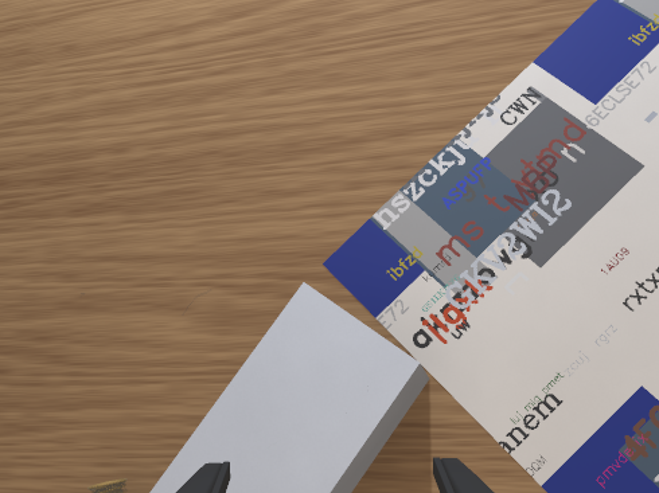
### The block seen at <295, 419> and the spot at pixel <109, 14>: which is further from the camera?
the spot at pixel <109, 14>

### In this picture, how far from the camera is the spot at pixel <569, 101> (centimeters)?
26.9 cm

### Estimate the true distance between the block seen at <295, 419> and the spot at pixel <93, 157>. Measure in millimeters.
213 mm

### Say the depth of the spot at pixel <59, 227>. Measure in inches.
12.3 in

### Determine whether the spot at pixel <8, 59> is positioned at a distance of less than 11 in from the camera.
no

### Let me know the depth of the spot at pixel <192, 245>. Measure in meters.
0.291 m

